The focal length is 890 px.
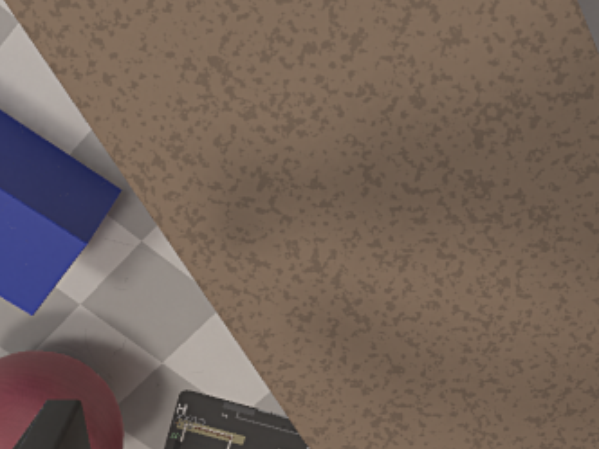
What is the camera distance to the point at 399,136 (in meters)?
0.173

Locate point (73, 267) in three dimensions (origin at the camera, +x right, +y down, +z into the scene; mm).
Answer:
(-71, 13, 290)

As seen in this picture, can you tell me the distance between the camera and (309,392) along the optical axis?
208 millimetres

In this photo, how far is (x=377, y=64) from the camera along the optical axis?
0.166 m

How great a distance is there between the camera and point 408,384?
204 millimetres

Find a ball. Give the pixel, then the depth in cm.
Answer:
(2,417), 26.5 cm

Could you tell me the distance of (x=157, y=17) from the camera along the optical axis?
0.167 metres

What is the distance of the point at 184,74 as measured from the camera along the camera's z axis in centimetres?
17.2

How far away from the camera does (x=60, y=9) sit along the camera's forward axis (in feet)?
0.552

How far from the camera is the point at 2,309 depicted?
0.988ft

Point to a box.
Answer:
(408, 184)
